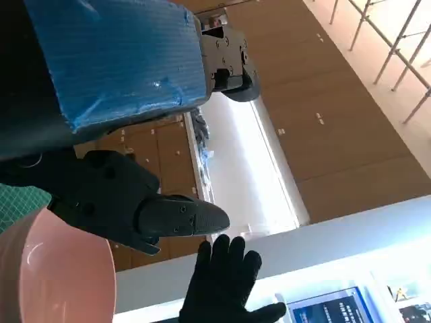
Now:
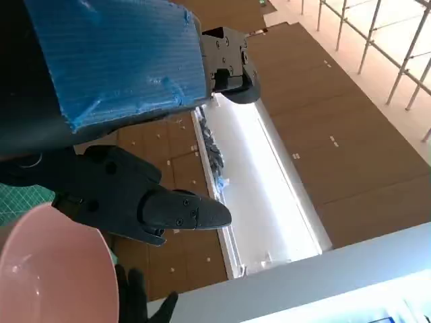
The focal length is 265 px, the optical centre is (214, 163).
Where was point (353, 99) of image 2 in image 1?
[342, 76]
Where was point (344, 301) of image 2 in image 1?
[317, 272]
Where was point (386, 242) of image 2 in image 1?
[360, 219]
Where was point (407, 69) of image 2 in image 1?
[398, 49]
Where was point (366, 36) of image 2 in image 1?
[362, 10]
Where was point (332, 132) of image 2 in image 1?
[319, 109]
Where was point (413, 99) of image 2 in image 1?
[400, 80]
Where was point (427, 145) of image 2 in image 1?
[408, 126]
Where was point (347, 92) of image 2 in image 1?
[337, 69]
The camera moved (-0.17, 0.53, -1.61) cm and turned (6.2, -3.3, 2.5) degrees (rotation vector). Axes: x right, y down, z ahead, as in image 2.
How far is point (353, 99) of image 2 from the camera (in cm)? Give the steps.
Same point in image 1: (342, 76)
Lens distortion: small
With the camera's turn undone = (342, 76) rotated by (-6.2, 3.3, -2.5) degrees = (354, 99)
Shift in x = 354 − 353 = 1 px, too small to triangulate
Estimated depth ≈ 237.6 cm
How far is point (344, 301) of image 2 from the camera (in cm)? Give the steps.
Same point in image 1: (317, 272)
Lens distortion: small
With the camera's turn undone = (317, 272) rotated by (-6.2, 3.3, -2.5) degrees = (347, 305)
Shift in y = 305 − 301 = 4 px, too small to triangulate
Estimated depth ≈ 91.8 cm
